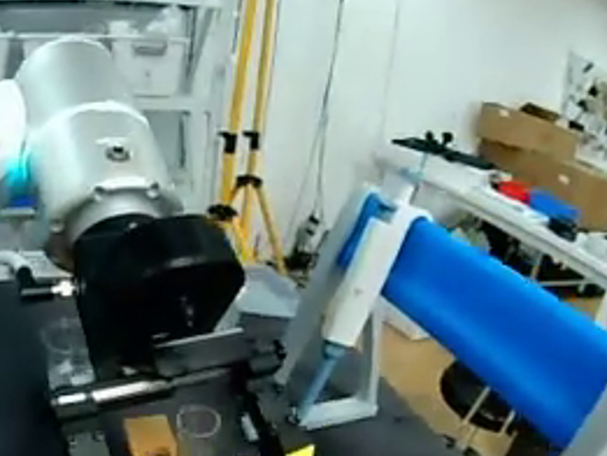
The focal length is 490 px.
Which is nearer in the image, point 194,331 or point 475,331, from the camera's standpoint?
point 194,331

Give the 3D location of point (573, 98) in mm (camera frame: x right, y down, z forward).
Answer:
(2465, -1193, 3832)

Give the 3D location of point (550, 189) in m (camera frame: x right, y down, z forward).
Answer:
(1.649, -0.291, 2.964)

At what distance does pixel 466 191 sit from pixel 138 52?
148.0 centimetres

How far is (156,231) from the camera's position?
8.24 inches

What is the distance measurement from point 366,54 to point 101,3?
151.3 centimetres

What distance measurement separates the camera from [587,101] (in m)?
3.93

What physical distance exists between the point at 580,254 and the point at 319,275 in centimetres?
159.0

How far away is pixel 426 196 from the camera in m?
3.25

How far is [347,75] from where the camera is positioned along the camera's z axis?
9.027 ft

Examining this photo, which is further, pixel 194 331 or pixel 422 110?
pixel 422 110

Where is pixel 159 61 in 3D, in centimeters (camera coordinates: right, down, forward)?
(-49.9, -62.1, 167.5)

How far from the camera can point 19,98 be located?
29.7 centimetres

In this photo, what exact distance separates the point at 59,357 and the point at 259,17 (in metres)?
2.20

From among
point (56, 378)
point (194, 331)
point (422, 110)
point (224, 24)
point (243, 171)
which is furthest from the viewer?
point (422, 110)

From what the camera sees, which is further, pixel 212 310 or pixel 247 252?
pixel 247 252

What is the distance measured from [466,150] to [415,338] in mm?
1649

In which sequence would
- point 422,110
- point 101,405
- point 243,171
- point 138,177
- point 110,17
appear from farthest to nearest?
point 422,110 → point 243,171 → point 110,17 → point 138,177 → point 101,405

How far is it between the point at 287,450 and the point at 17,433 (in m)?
0.33

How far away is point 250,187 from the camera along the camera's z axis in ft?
7.25

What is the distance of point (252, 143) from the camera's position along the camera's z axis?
83.33 inches

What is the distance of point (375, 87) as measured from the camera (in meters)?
2.87

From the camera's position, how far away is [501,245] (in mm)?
3249
